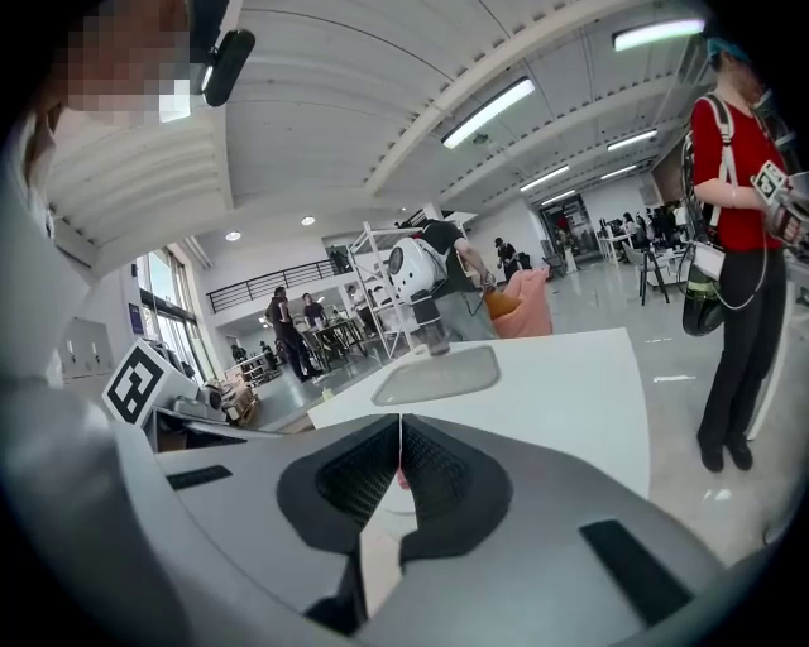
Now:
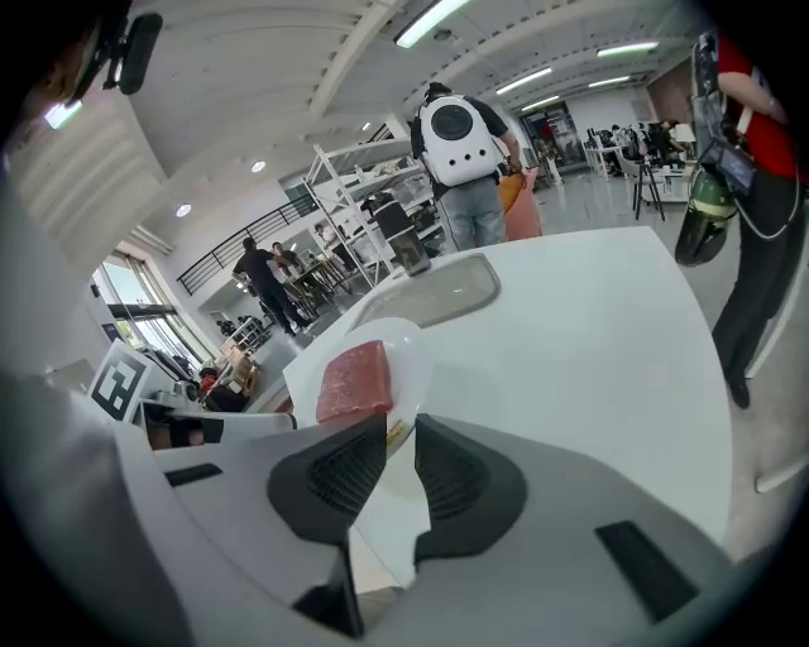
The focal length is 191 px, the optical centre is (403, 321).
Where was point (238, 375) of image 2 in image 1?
[239, 403]
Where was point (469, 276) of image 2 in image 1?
[478, 361]
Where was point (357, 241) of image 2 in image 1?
[383, 311]
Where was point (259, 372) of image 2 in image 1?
[258, 407]
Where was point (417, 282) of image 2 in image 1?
[436, 361]
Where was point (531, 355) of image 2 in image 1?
[512, 422]
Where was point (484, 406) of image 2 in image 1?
hidden
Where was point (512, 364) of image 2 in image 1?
[499, 427]
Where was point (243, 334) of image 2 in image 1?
[251, 366]
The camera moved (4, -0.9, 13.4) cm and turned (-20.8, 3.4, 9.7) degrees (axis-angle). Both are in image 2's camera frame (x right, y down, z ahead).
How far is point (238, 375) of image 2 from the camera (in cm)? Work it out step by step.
Match in image 1: (239, 403)
Lens distortion: too large to triangulate
Depth by eye ≈ 206.7 cm
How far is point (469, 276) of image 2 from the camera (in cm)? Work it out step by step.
Match in image 1: (478, 361)
Lens distortion: small
Without the rotation = (478, 361) rotated by (20.8, -3.4, -9.7) degrees = (465, 279)
Parallax in x = 465 - 469 = -4 px, too small to triangulate
Depth by eye ≈ 39.5 cm
